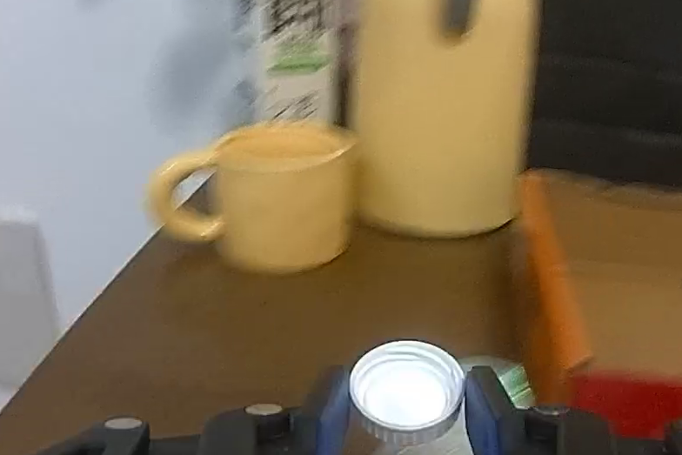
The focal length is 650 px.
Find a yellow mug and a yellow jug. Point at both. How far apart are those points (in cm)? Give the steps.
Yellow mug: pixel (275, 198), depth: about 41.5 cm
Yellow jug: pixel (444, 59), depth: about 44.8 cm
Offset across the image: about 14.9 cm
Depth offset = 44.8 - 41.5 = 3.3 cm
Distance = sqrt(offset across the image^2 + depth offset^2) = sqrt(14.9^2 + 3.3^2) = 15.3 cm
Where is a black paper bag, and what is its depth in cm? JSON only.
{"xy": [623, 16], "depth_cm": 56.7}
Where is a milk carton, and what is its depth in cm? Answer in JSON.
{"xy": [292, 24], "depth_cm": 53.3}
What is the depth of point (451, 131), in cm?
47.0
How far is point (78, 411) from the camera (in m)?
0.286
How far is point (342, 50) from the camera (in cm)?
57.7
